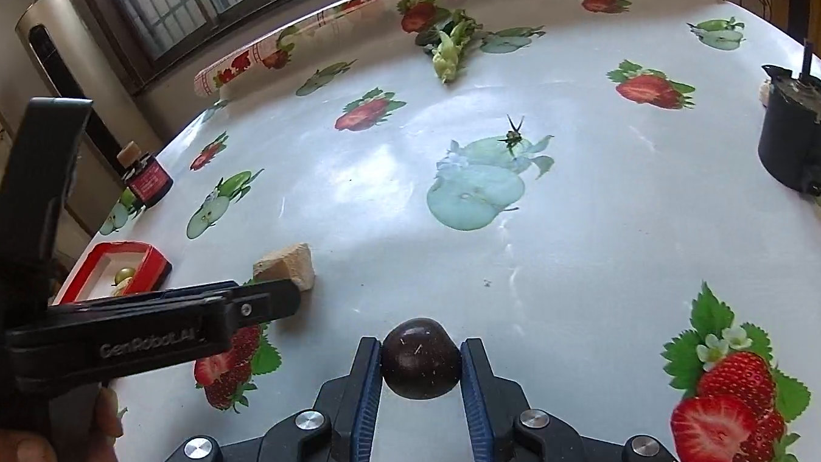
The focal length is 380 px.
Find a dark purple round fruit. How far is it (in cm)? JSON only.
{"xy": [420, 356], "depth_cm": 10.7}
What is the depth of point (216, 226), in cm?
30.9
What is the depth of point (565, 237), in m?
0.18
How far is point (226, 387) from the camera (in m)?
0.19
